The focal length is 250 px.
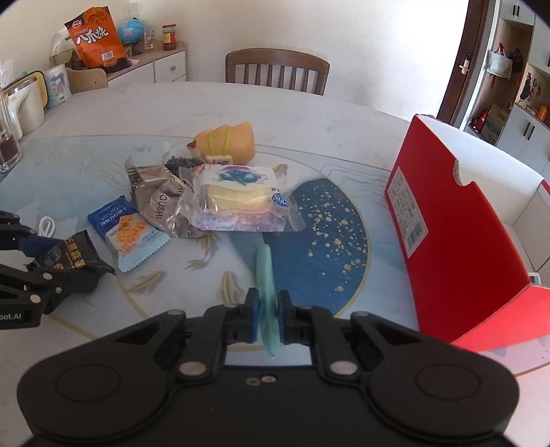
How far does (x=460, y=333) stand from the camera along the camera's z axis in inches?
4.77

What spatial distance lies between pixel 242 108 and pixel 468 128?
2.90m

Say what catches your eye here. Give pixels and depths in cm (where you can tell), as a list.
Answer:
- open red box (454,248): 14.6 cm
- clear-wrapped blueberry cake (241,199)
- wooden chair (277,57): 90.2 cm

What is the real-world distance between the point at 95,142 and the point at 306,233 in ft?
1.20

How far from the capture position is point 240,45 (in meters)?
0.94

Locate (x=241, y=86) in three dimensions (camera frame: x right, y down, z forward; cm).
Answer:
(-6.4, -34.1, 51.8)

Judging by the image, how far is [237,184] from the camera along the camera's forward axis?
0.20 meters

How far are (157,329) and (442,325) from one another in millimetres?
177

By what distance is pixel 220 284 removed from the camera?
18.9 centimetres

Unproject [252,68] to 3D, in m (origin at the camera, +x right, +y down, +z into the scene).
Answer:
(-0.073, -0.732, 0.956)

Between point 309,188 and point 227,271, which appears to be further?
point 309,188

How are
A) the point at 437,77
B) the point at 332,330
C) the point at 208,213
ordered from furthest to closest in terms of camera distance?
1. the point at 437,77
2. the point at 208,213
3. the point at 332,330

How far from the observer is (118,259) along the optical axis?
180 millimetres

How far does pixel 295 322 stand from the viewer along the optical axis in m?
0.10

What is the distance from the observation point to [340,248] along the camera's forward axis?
22.3 centimetres

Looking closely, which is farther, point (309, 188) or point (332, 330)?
point (309, 188)

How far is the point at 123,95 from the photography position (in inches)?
19.16

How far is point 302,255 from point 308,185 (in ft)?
0.33
